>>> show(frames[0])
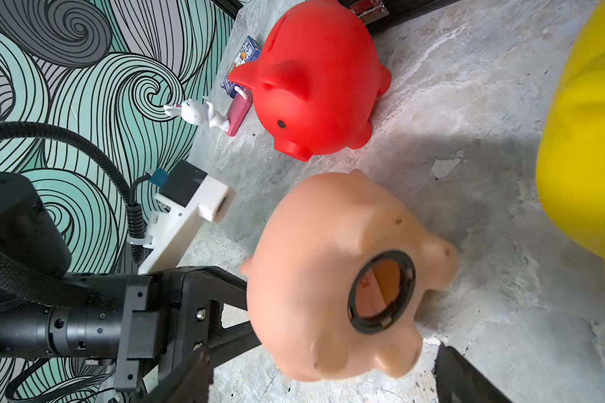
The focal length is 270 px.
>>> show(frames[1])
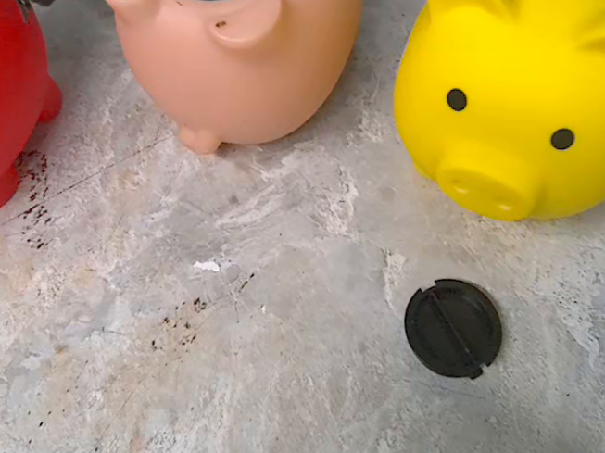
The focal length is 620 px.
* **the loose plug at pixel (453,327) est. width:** 3.8 centimeters
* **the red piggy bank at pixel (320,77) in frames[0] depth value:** 19.4 centimeters
